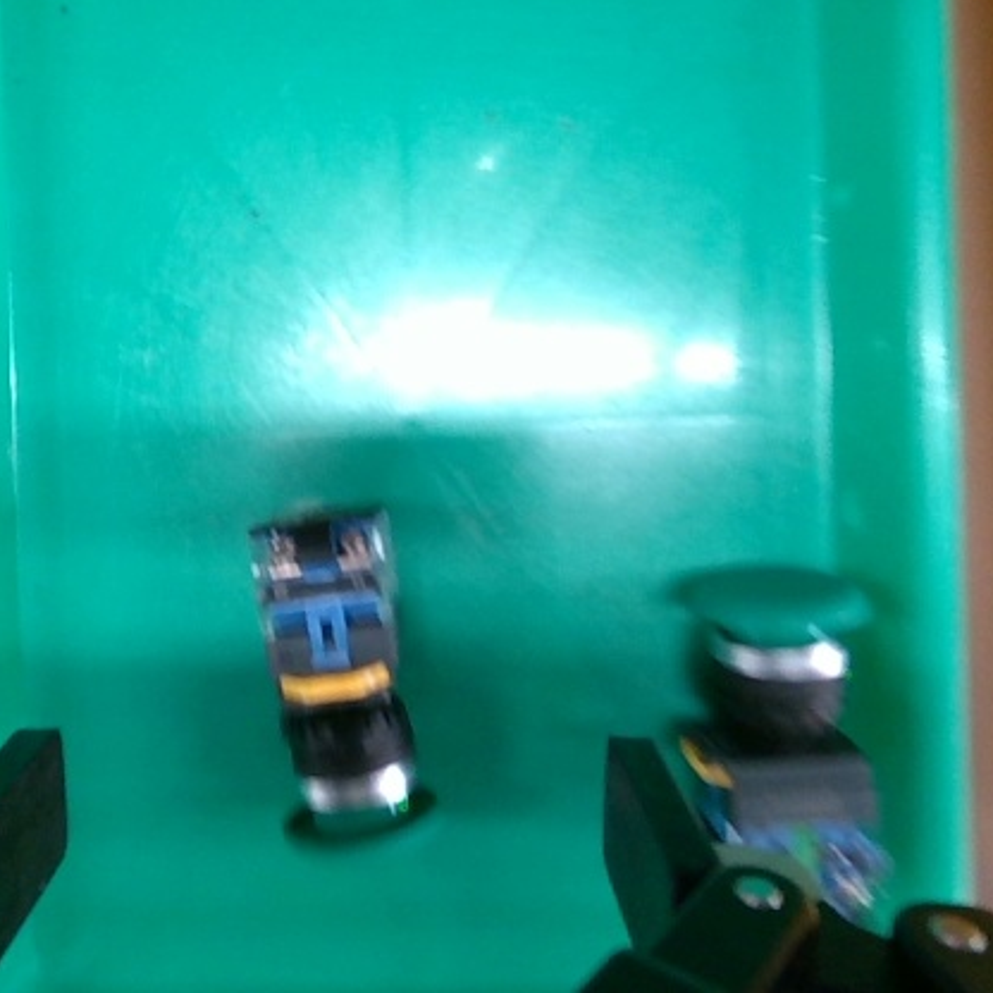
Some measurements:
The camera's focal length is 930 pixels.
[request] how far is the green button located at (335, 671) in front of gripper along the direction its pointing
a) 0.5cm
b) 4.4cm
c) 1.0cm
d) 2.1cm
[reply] b
